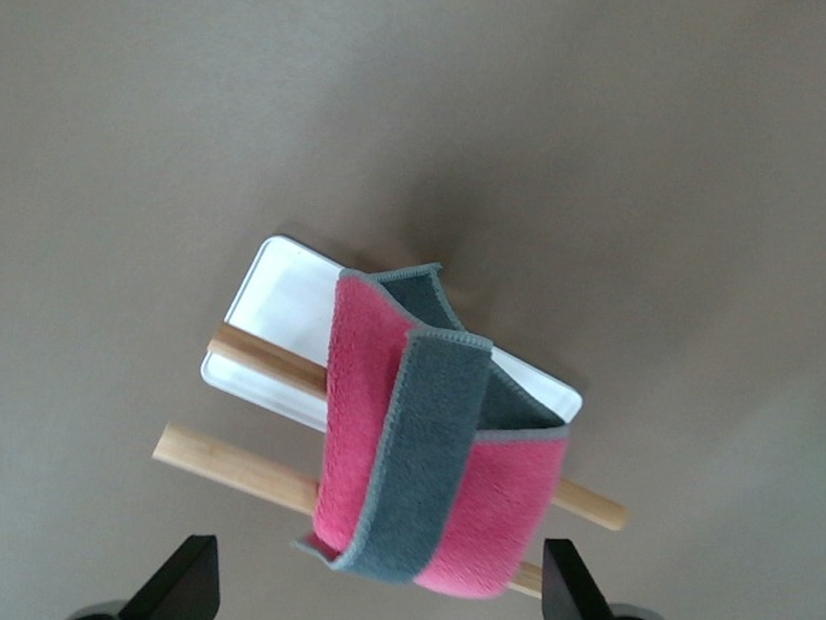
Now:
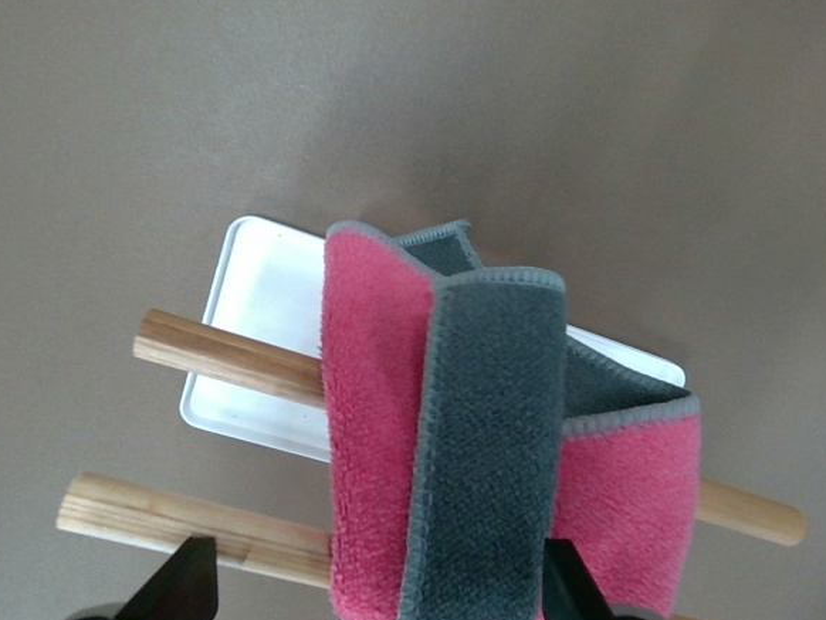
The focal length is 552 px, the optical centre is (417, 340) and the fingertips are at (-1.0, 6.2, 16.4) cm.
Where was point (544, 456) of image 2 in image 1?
[459, 454]
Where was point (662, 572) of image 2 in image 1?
[520, 534]
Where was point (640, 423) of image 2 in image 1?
[526, 440]
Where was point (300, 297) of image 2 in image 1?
[305, 299]
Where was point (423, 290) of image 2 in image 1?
[400, 329]
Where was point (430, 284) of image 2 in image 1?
[406, 329]
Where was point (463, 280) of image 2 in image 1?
[427, 334]
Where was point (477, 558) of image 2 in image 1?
[408, 510]
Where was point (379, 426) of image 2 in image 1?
[359, 420]
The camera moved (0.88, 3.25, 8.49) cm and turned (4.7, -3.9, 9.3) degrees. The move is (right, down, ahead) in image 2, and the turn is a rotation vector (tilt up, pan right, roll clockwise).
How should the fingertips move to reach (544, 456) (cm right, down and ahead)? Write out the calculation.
Same point in image 1: (459, 454)
Lens distortion: small
With the camera's turn undone = (459, 454) rotated by (-4.7, 3.9, -9.3) degrees = (520, 491)
Shift in y = 491 - 456 = 35 px
Pixels from centre = 491 - 340 = 151 px
Depth = (focal length * move down - pixels from centre * move ahead) / shift = (552 * 3.25 - 151 * 8.49) / 35 = (1794 - 1281.99) / 35 = 512.01 / 35 = 14.6 cm
Right of the camera = (x - centre x) * depth / focal length = (544 - 417) * 14.6 / 552 = 3.4 cm
Down from the camera = (y - centre y) * depth / focal length = (456 - 340) * 14.6 / 552 = 3.1 cm
Offset = (right, down, depth) - fingertips = (3.4, 3.1, 14.6) - (-1.0, 6.2, 16.4) = (4.4, -3.1, -1.8) cm
Between the fingers? no
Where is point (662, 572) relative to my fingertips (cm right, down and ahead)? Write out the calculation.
Same point in image 1: (520, 534)
Lens distortion: small
With the camera's turn undone = (520, 534) rotated by (-4.7, 3.9, -9.3) degrees = (599, 567)
Shift in x = 599 - 662 = -63 px
Pixels from centre = 599 - 417 = 182 px
Depth = (focal length * move right - pixels from centre * move ahead) / shift = (552 * 0.88 - 182 * 8.49) / (-63) = (485.76 - 1545.18) / (-63) = -1059.42 / (-63) = 16.8 cm
Right of the camera = (x - centre x) * depth / focal length = (662 - 417) * 16.8 / 552 = 7.5 cm
Down from the camera = (y - centre y) * depth / focal length = (572 - 340) * 16.8 / 552 = 7.1 cm
Offset = (right, down, depth) - fingertips = (7.5, 7.1, 16.8) - (-1.0, 6.2, 16.4) = (8.5, 0.9, 0.4) cm
Between the fingers? no
